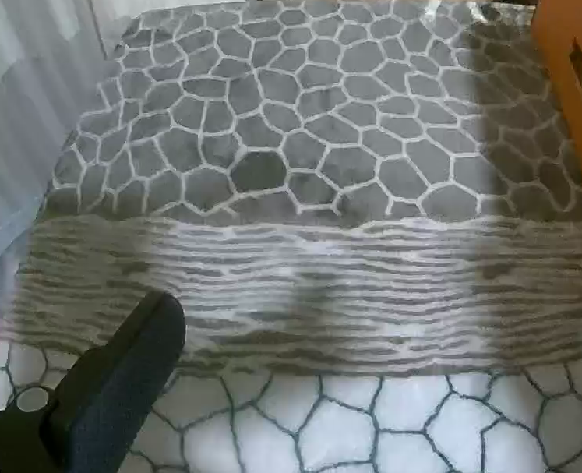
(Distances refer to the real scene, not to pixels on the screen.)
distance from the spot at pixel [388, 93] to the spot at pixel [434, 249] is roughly 12.7 centimeters
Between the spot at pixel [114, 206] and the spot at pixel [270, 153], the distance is 10.6 centimeters.
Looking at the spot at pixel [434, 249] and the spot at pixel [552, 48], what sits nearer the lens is the spot at pixel [434, 249].
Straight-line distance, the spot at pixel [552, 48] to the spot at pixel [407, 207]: 17.1 centimeters.
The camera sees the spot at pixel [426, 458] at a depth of 19.0 centimeters.
